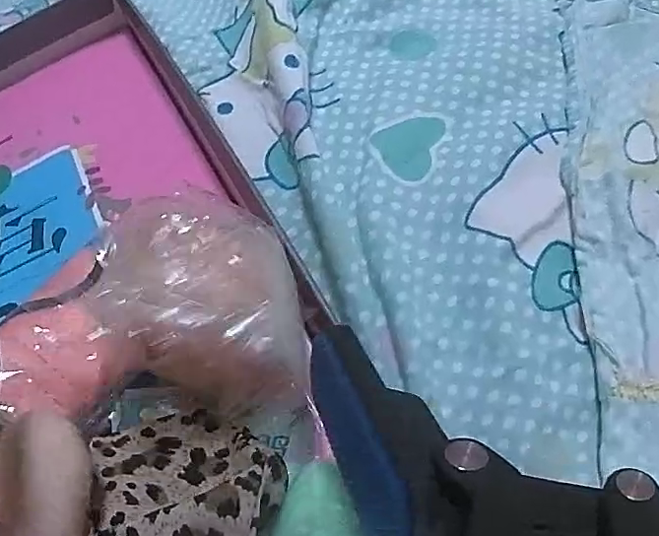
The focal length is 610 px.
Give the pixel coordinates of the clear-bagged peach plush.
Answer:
(172, 292)

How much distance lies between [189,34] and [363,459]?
0.235 m

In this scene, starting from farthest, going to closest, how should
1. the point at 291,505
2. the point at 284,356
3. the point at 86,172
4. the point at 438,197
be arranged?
the point at 86,172 → the point at 438,197 → the point at 284,356 → the point at 291,505

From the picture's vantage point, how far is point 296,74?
0.217m

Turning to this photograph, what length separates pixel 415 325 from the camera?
0.185m

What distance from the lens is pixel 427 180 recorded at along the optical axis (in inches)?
8.17

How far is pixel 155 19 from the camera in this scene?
0.280 m

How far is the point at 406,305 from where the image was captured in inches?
7.36

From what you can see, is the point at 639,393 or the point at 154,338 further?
the point at 639,393

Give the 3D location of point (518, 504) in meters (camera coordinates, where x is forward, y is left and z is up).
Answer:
(0.077, -0.027, -0.032)

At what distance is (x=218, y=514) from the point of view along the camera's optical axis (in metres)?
0.117

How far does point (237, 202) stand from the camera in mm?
214

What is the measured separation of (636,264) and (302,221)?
11.6cm

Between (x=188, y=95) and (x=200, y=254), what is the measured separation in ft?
0.318

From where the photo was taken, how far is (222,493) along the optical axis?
120mm

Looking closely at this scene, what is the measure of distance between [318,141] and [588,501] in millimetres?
159

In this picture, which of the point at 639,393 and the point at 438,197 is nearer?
the point at 639,393

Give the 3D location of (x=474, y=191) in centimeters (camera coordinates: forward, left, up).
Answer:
(20.2, -5.0, 2.4)
